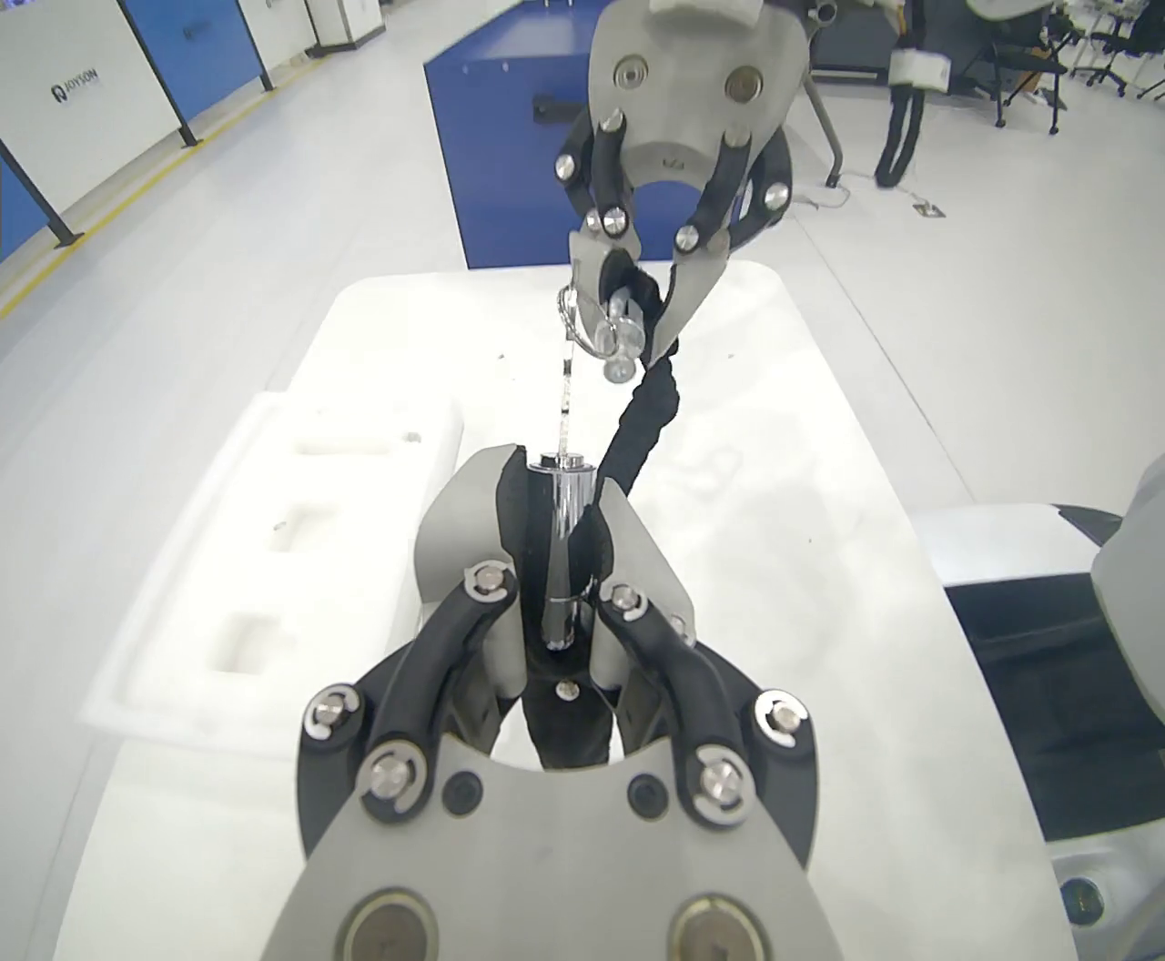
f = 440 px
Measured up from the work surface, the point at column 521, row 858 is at 24.3 cm.
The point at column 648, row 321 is 20.5 cm above the work surface.
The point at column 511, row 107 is 17.6 cm above the work surface.
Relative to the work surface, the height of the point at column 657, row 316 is 20.8 cm.
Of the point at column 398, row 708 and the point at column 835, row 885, the point at column 835, row 885 is lower.
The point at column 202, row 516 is 3.2 cm above the work surface.
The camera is 31.2 cm above the work surface.
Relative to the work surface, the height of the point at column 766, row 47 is 28.8 cm.
